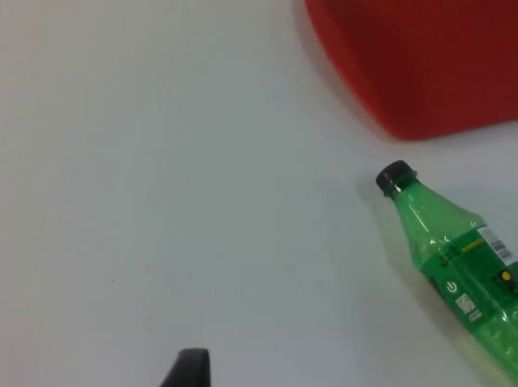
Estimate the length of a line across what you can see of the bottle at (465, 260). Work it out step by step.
True size ≈ 5.8 cm
Opposite edges: (434, 287), (495, 235)
Size in the image = sqrt((495 - 434)^2 + (287 - 235)^2) = 80 px
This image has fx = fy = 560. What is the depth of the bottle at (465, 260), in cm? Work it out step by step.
Distance from the camera = focal length * true size / size in the image = 560 * 5.8 / 80 = 40.6 cm
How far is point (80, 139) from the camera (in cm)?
51.4
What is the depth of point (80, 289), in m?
0.44
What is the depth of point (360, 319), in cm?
44.3
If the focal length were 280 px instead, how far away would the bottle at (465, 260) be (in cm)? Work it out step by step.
Distance from the camera = focal length * true size / size in the image = 280 * 5.8 / 80 = 20.3 cm
